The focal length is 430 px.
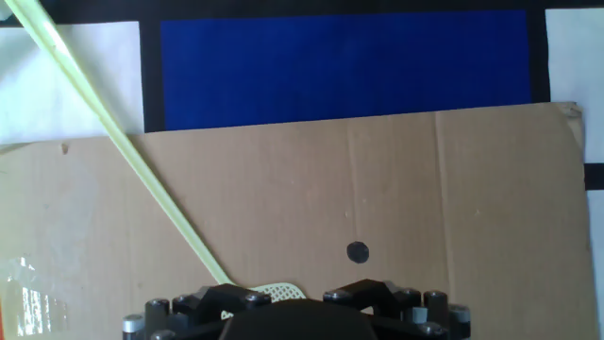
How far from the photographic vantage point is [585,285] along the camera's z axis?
425mm

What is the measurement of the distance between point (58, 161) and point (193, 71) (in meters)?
0.16

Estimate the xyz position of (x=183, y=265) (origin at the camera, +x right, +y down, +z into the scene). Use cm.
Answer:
(-11.8, 9.7, 41.5)

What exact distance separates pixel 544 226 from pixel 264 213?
0.909 ft

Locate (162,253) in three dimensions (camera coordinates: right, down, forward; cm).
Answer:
(-13.8, 8.5, 41.5)

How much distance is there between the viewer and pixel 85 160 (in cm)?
41.4

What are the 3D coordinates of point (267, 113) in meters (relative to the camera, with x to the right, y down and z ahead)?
(-0.037, -0.052, 0.422)

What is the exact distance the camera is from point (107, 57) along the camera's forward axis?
41.9 cm

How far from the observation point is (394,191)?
42.2 centimetres

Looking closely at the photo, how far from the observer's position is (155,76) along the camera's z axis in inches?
16.55

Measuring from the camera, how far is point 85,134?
0.42 metres

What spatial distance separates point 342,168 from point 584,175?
0.24 metres

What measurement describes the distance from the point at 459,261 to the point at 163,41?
36.3cm

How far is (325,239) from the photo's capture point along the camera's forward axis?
420mm

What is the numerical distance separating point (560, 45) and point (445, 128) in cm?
14.2

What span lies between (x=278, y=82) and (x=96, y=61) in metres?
0.18

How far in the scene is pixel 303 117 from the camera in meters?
0.42

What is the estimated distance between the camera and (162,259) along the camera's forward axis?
41.5cm
